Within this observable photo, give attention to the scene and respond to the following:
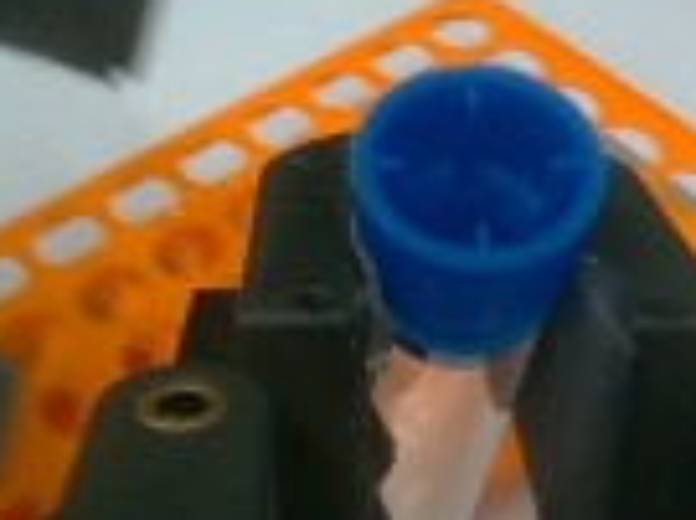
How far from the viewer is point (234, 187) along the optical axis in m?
0.30

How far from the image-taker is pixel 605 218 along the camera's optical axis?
90mm

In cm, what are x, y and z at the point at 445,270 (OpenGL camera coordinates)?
(0.7, -0.1, -7.9)

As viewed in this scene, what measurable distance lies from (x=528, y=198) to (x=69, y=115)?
326 millimetres

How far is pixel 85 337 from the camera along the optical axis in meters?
0.27

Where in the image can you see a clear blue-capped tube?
(471, 265)

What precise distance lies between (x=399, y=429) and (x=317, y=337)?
0.03 m

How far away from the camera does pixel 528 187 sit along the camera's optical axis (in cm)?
8.7

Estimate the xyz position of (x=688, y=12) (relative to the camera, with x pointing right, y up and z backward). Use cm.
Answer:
(12.7, 9.3, -41.4)

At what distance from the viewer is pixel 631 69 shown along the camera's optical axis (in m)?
0.40

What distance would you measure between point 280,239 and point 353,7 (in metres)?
0.35

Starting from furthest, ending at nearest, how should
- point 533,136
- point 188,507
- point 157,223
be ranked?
point 157,223 > point 533,136 > point 188,507

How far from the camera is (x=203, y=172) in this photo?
36.9 centimetres

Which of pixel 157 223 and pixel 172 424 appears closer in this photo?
pixel 172 424

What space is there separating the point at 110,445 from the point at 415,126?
0.03 meters

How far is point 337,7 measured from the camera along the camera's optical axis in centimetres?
42.4

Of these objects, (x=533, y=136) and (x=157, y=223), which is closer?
(x=533, y=136)

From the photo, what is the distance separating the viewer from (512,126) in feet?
0.28
